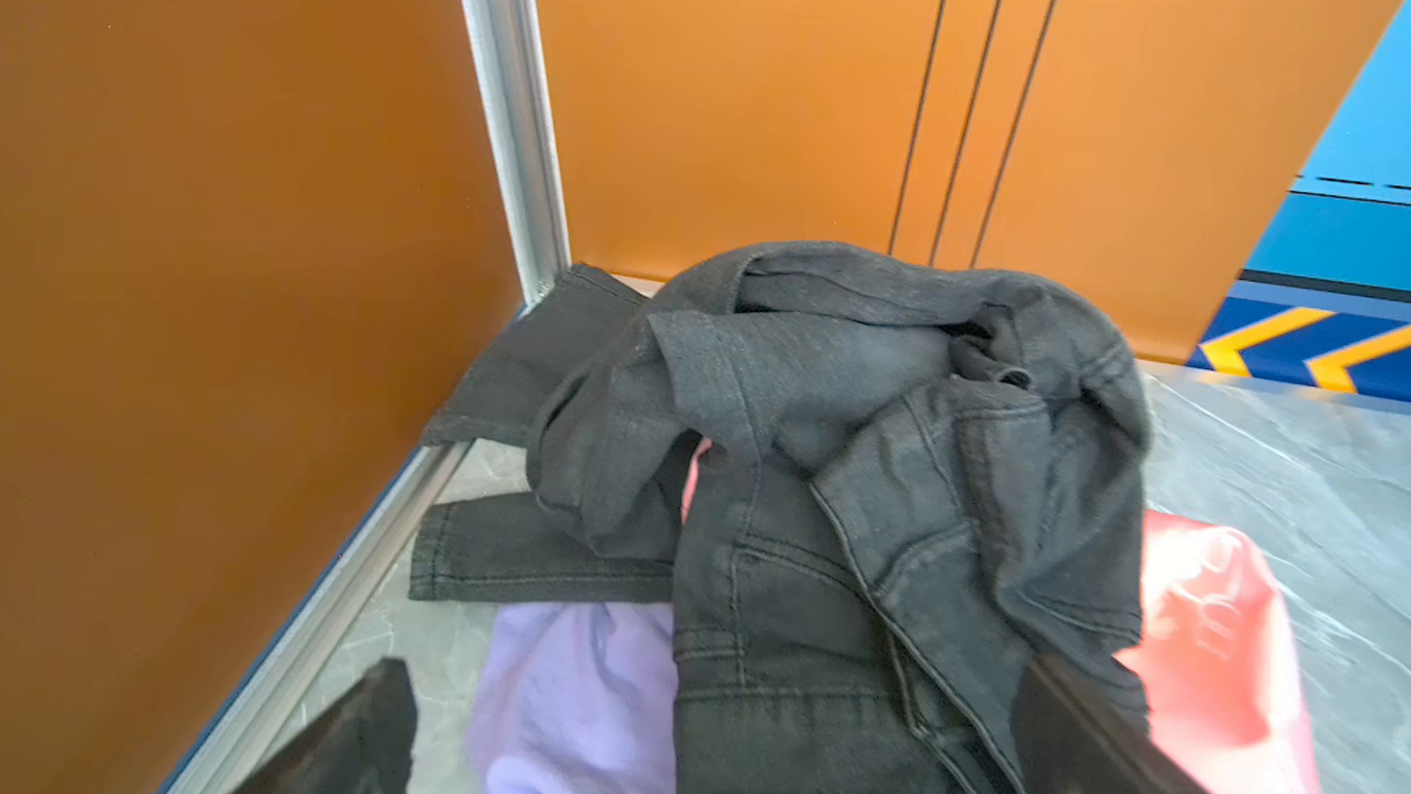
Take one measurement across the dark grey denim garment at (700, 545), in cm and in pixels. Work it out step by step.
Actual span: about 35.3 cm
Edge pixels: (443, 507), (1138, 612)
Span in pixels = sqrt((1138 - 443)^2 + (612 - 507)^2) = 703 px
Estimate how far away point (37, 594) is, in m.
0.260
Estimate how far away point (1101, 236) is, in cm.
51.8
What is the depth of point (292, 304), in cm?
36.5
